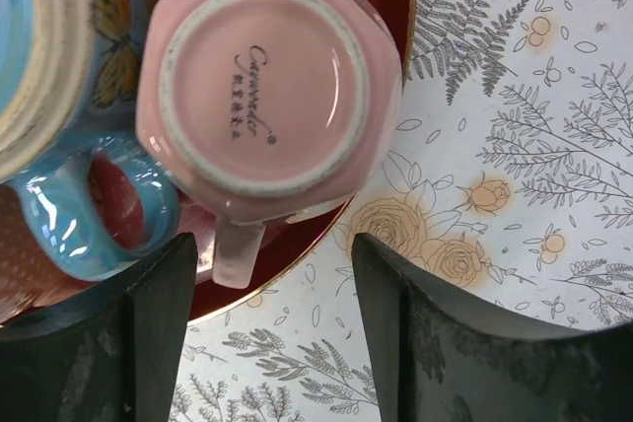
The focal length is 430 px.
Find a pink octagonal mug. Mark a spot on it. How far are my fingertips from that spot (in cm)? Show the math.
Where the fingertips would meet: pixel (273, 242), depth ~ 14.9 cm
Pink octagonal mug: pixel (268, 82), depth ~ 9.7 cm
Ahead = object depth - fingertip depth = 9.7 - 14.9 = -5.2 cm
Right of the fingertips ~ -0.1 cm
Down from the fingertips ~ -4.3 cm
Straight-line distance = sqrt(ahead**2 + right**2 + down**2) = sqrt((-5.2)**2 + (-0.1)**2 + (-4.3)**2) = 6.7 cm
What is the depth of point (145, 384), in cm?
9.2
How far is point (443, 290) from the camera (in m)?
0.09
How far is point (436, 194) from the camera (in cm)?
21.6
